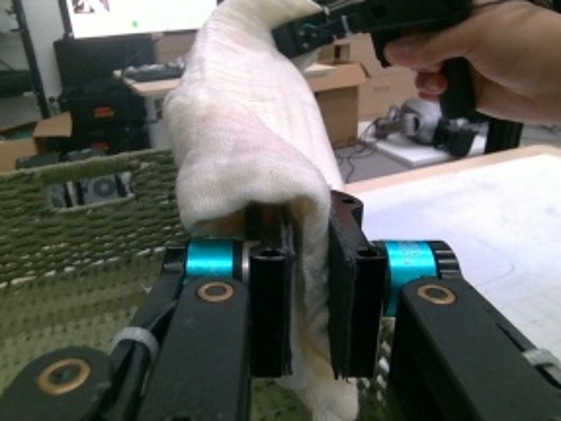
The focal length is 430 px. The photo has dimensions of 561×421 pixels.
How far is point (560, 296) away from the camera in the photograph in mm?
396

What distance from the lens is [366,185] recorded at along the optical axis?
672 millimetres

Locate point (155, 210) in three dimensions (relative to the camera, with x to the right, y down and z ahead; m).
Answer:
(-0.132, 0.000, 0.441)

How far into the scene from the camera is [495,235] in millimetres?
495

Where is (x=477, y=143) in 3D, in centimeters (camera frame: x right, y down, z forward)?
(110.3, -37.3, 242.6)

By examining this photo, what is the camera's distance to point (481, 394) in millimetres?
52

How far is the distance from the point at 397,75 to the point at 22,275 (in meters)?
3.068

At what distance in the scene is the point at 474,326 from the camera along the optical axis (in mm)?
64

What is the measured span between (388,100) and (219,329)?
3268mm

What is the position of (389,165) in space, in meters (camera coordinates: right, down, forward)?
(0.633, -0.262, 2.503)

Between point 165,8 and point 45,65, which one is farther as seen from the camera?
point 45,65

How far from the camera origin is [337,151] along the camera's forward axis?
2730 mm

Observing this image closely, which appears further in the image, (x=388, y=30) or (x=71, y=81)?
(x=71, y=81)

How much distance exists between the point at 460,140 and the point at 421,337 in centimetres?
261.8

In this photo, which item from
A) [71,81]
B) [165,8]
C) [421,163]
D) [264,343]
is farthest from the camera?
[71,81]

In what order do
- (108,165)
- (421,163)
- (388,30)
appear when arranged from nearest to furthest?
(388,30), (108,165), (421,163)

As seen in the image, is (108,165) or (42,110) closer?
(108,165)

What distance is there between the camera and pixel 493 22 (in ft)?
0.832

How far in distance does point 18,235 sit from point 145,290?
0.439 ft

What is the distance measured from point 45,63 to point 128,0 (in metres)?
1.465

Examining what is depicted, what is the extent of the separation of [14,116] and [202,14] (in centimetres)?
179.3

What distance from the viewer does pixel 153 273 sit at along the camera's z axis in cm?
42.9

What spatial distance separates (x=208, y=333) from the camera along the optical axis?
6.0 cm
